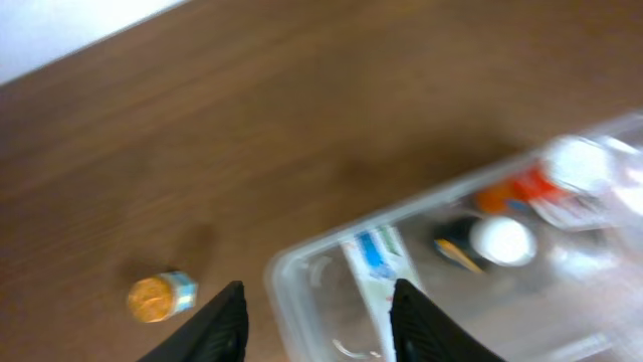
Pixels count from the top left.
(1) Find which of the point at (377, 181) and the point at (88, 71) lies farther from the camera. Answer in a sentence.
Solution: Between the point at (88, 71) and the point at (377, 181), the one that lies farther from the camera is the point at (88, 71).
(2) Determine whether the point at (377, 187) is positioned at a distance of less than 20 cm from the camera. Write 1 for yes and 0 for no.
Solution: 0
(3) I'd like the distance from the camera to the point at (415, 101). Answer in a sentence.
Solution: The range from the camera to the point at (415, 101) is 36.3 cm.
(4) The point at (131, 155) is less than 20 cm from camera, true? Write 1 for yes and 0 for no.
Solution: 0
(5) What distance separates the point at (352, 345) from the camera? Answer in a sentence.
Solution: From the lens, the point at (352, 345) is about 31.7 cm away.
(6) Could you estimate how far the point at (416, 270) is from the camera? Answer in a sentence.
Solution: The point at (416, 270) lies at roughly 32.6 cm from the camera.
